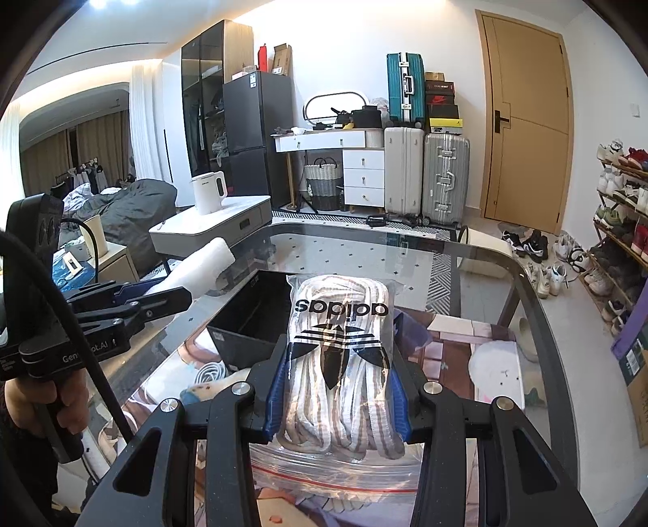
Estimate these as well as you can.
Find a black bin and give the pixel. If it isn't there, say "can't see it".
<247, 320>
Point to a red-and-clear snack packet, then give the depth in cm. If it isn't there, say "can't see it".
can't see it
